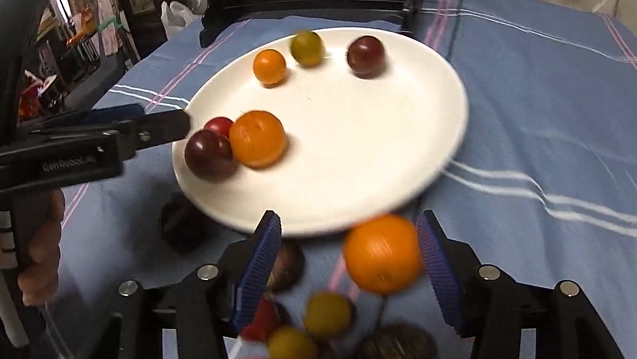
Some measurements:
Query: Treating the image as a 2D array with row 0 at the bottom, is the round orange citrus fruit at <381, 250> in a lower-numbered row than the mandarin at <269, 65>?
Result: Yes
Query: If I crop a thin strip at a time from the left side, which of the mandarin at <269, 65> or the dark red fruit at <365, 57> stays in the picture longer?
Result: The dark red fruit
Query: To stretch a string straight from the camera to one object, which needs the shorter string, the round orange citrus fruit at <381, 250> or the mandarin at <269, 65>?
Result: The round orange citrus fruit
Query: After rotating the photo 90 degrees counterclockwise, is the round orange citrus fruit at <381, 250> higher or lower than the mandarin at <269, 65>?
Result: Higher
